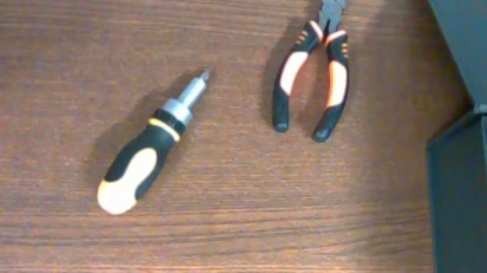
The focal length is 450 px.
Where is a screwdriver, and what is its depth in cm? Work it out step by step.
Pixel: (136, 166)
Edge pixels: (104, 209), (207, 72)
Size in the image = √((207 − 104)² + (209 − 72)²) = 171 px
True size ≈ 12.0 cm
Depth = focal length × true size / size in the image = 450 × 12.0 / 171 = 31.6 cm
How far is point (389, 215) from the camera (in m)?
0.33
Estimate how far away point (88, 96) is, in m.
0.33
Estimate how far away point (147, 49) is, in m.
0.34
